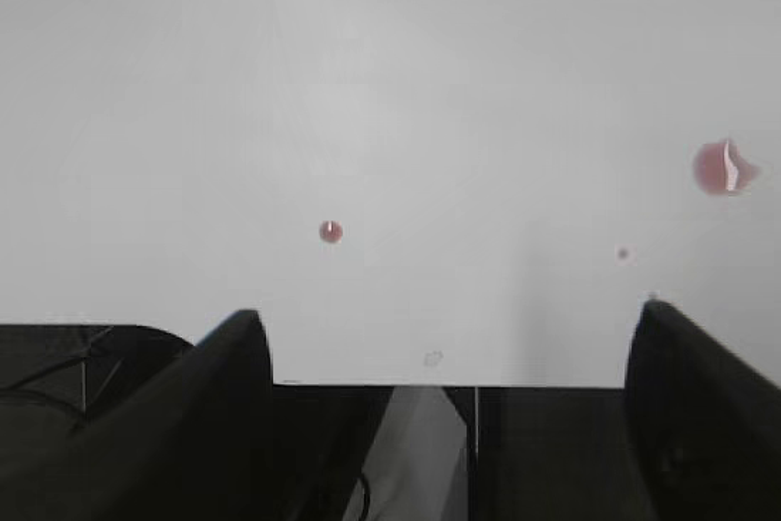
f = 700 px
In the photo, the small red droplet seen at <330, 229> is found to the left of the gripper.
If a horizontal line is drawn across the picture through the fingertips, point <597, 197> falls above it.
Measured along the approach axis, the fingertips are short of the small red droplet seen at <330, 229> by 15cm.
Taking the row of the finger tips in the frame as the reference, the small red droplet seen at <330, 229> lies above it.
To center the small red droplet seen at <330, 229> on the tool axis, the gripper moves 4cm to the left and 4cm down.
